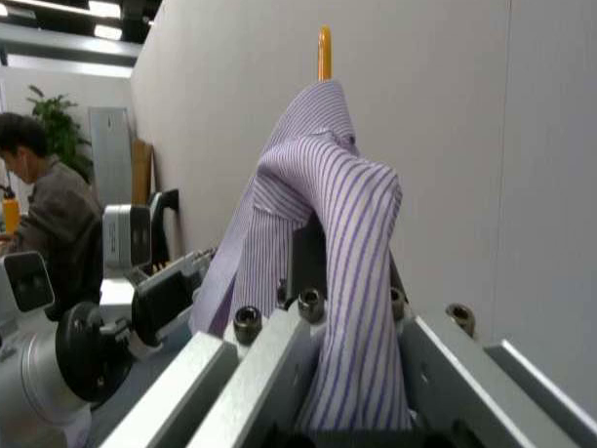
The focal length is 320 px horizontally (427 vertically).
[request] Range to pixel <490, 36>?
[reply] Approx. 59.0 centimetres
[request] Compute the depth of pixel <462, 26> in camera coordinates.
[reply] Approx. 62.7 centimetres
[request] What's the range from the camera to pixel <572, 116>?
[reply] Approx. 50.2 centimetres
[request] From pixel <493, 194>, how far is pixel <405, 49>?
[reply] Approx. 31.2 centimetres
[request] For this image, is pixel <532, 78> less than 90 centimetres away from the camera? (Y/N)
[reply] Y
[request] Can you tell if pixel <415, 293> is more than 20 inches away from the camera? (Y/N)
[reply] Y
